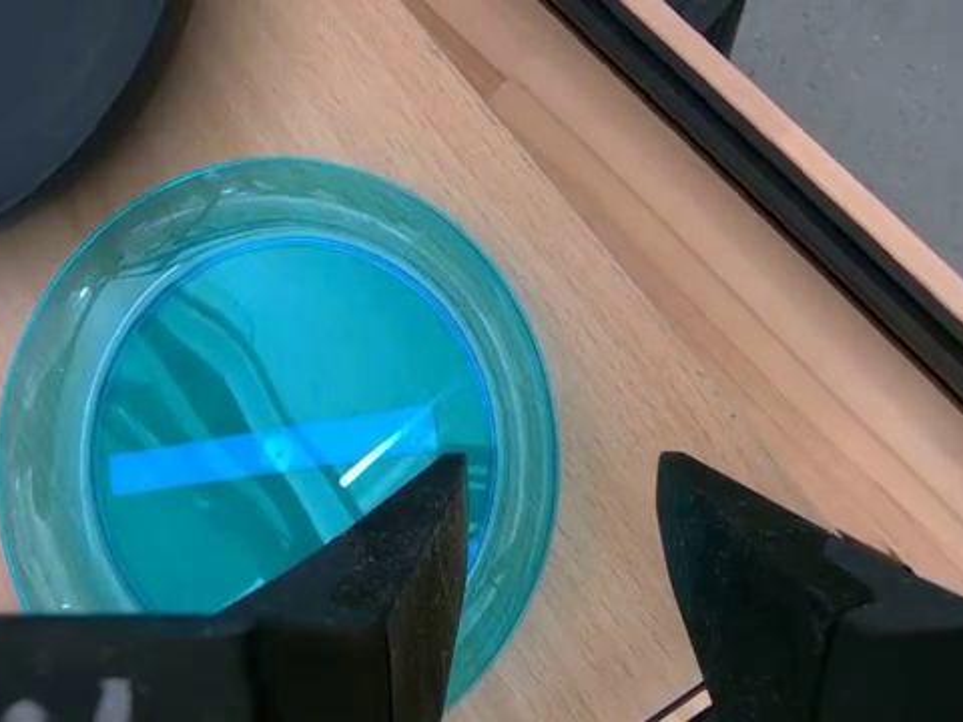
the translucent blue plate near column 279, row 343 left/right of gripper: left
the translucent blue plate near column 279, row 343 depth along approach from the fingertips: 7.7 cm
